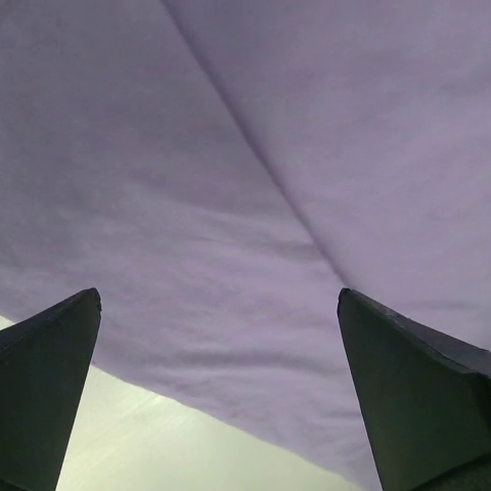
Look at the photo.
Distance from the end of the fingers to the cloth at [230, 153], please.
6.2cm.
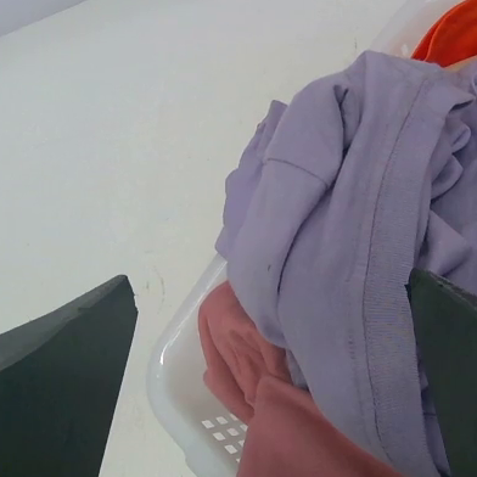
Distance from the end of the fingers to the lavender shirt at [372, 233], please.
5.9cm.
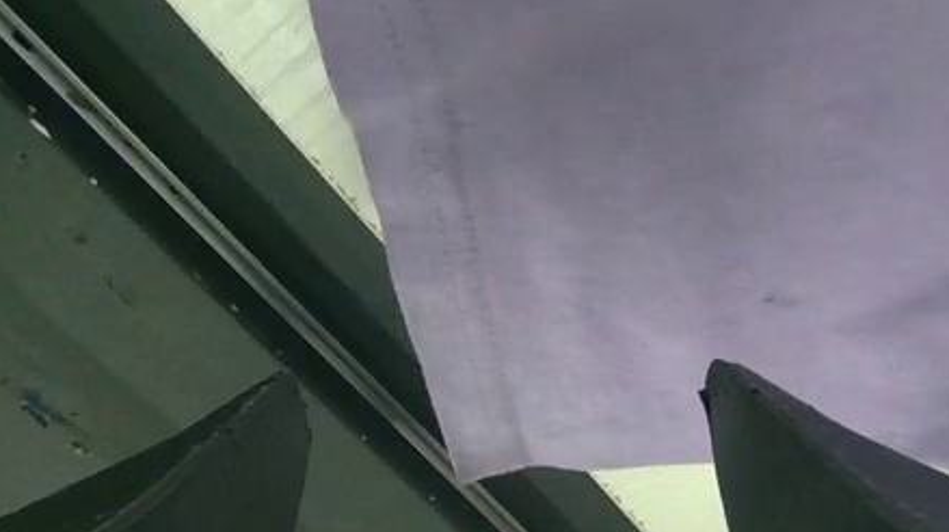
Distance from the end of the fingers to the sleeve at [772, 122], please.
7.5cm.
